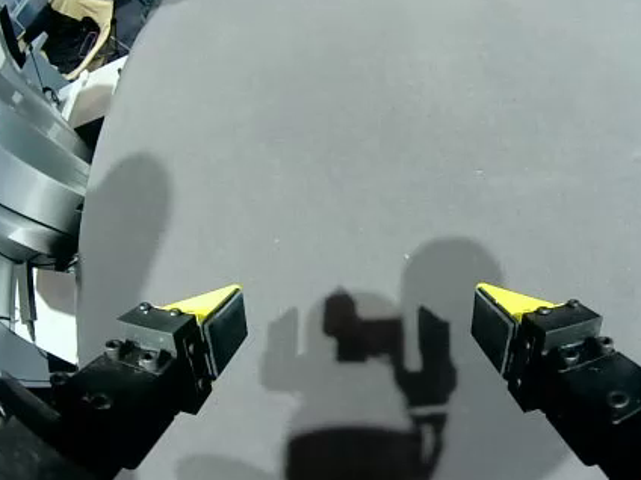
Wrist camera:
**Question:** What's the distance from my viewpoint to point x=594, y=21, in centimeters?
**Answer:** Somewhere near 21.6 centimeters.

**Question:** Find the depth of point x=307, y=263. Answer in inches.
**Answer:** 9.4 inches, roughly.

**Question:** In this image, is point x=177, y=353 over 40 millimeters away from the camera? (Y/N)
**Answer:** Y.

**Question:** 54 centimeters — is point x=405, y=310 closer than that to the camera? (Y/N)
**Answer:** Y.

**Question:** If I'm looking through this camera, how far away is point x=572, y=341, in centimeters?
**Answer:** It's roughly 6.0 centimeters from the lens.

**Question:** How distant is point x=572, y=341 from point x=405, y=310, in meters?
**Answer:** 0.160 meters

